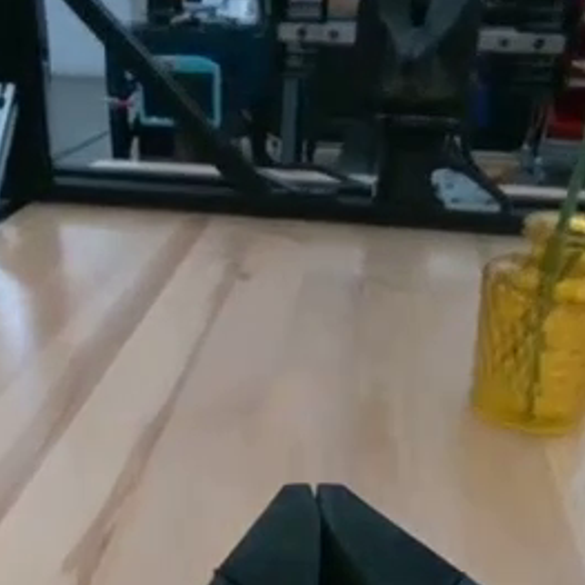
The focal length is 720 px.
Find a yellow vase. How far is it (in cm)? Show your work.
Location: (546, 341)
Opposite edges: (546, 434), (563, 239)
Span in the image = √((563 − 546)² + (434 − 239)²) = 196 px
Actual span ≈ 9.7 cm
Depth = focal length × actual span ÷ span in the image = 720 × 9.7 ÷ 196 = 35.6 cm
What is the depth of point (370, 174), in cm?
72.1
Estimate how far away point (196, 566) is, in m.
0.28
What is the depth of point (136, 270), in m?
0.55
